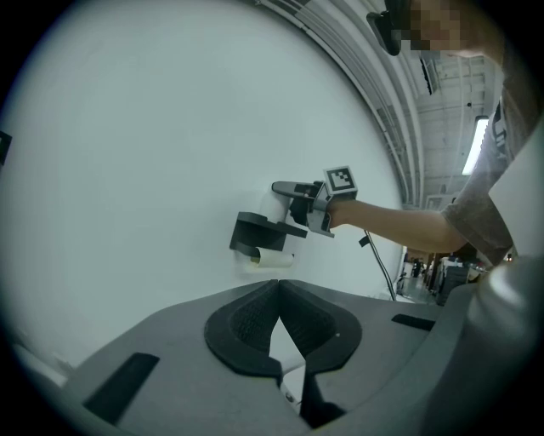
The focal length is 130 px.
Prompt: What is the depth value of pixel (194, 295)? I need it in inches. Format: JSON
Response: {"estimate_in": 10.3}

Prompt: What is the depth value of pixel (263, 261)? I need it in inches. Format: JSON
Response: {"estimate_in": 9.8}

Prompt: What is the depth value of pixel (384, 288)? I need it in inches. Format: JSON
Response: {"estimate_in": 53.2}

